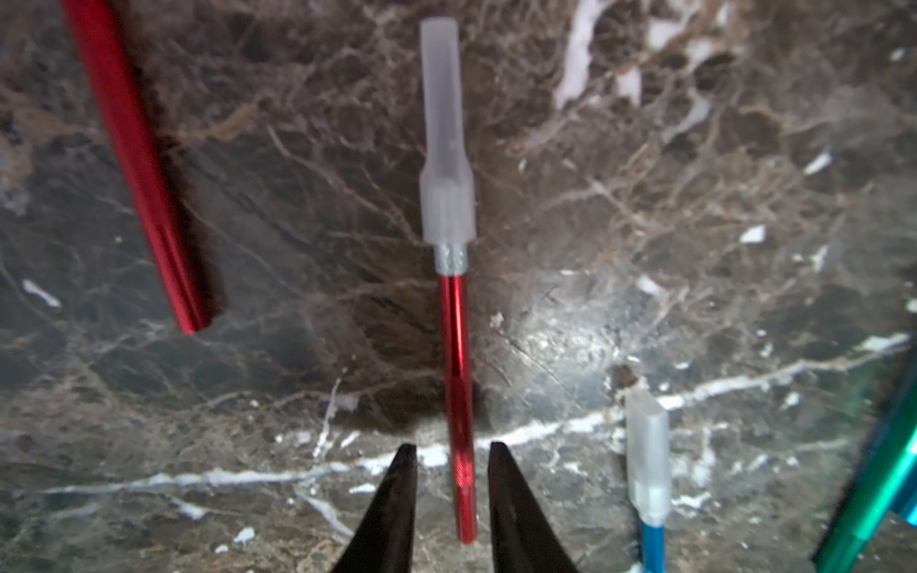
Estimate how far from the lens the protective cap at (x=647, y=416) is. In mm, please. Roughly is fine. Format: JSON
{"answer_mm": 92}
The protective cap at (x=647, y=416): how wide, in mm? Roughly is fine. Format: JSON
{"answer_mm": 12}
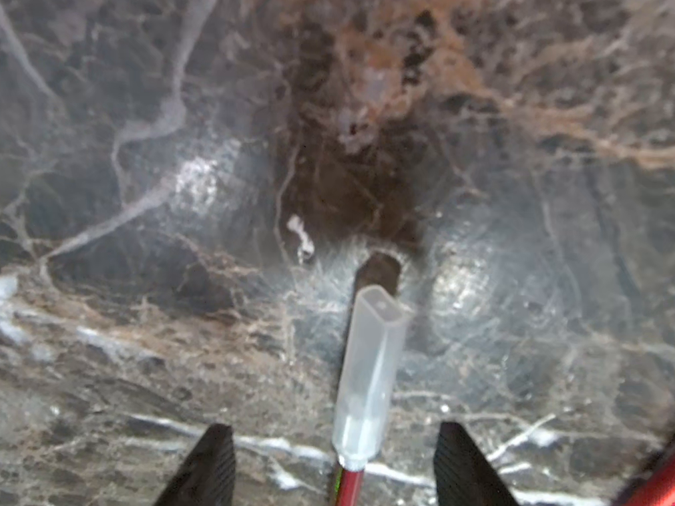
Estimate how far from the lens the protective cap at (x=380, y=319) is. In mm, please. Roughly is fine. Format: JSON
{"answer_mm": 92}
